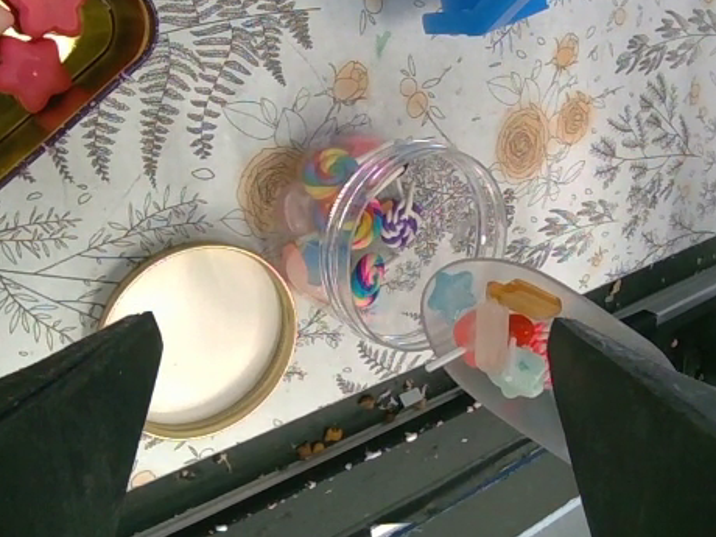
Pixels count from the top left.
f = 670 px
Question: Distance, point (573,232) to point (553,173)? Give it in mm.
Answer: Approximately 46 millimeters.

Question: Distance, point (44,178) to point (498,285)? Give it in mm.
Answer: Approximately 172 millimeters.

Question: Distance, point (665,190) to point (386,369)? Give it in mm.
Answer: Approximately 241 millimeters.

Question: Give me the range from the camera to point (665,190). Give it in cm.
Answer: Depth: 45.0 centimeters.

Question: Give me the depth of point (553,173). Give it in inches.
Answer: I'd say 15.0 inches.

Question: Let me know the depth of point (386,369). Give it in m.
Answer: About 0.352 meters from the camera.

